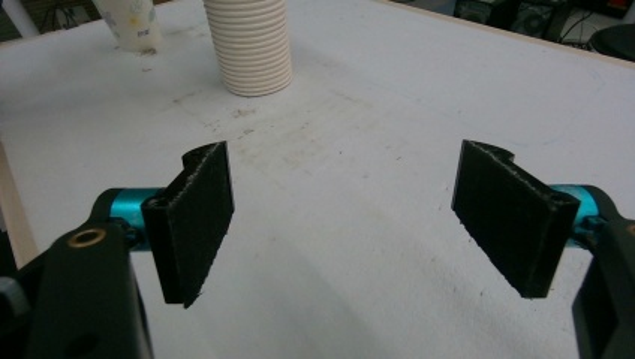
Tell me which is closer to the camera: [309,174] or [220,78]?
[309,174]

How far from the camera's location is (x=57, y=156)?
10.54 inches

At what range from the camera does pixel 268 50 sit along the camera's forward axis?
296 mm

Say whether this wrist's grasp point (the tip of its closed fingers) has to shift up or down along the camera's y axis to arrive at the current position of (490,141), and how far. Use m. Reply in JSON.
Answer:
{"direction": "up", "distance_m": 0.036}

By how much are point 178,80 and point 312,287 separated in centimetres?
28.5

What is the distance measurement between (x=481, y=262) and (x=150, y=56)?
0.422 m

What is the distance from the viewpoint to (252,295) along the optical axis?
0.173m

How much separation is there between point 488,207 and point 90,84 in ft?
1.354

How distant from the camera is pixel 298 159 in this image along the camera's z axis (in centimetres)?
25.1

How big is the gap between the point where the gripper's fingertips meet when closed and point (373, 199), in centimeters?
10.9

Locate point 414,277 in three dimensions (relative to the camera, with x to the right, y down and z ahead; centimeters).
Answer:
(5.3, 5.4, 17.7)

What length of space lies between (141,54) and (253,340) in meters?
0.394

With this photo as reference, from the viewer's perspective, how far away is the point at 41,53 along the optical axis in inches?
16.74

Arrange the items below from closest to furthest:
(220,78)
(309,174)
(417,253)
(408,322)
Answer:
(408,322)
(417,253)
(309,174)
(220,78)

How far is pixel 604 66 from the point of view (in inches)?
13.13

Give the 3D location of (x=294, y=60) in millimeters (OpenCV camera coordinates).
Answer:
(-26, -137, 375)

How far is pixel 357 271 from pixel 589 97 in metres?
0.281

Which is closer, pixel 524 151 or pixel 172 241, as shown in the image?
pixel 172 241

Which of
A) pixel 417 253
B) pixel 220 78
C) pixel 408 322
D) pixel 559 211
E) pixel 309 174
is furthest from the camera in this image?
pixel 220 78

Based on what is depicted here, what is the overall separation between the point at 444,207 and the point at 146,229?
18.3 cm

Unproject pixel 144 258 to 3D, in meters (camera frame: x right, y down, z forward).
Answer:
(-0.103, 0.047, 0.193)

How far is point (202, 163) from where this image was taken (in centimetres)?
9.4

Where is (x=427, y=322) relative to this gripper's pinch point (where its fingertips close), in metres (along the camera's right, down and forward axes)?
(0.045, 0.064, 0.047)

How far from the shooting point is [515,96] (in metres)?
0.300

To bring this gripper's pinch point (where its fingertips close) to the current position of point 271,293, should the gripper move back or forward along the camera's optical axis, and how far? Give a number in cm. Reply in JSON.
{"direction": "forward", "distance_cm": 6.1}

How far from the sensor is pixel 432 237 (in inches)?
7.66
